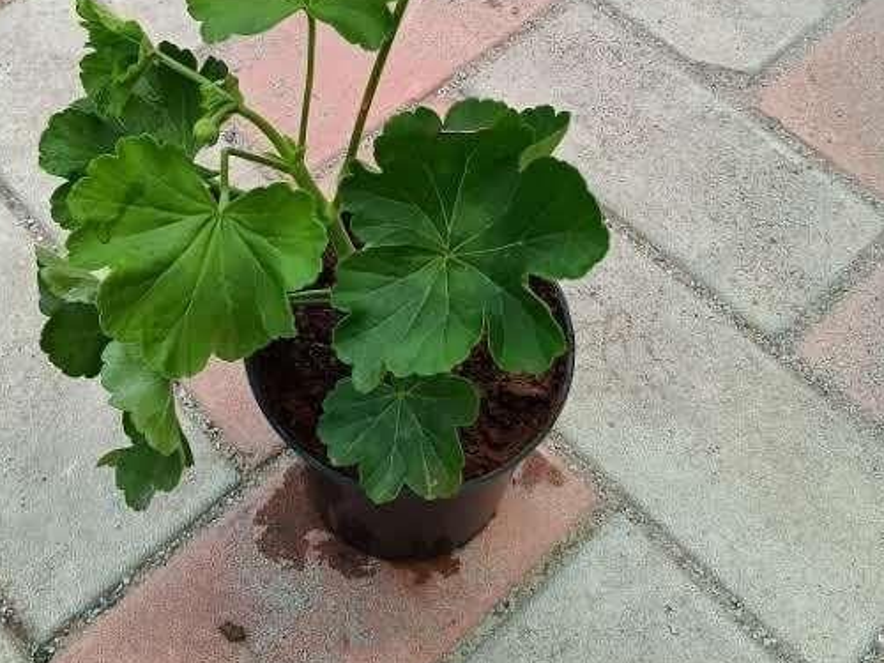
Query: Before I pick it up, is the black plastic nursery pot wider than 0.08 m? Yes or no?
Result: yes
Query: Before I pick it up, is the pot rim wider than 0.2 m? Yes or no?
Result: no
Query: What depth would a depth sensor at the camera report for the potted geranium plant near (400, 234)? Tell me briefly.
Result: Roughly 0.688 m.
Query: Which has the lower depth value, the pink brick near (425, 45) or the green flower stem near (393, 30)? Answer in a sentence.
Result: The nearer one is the green flower stem.
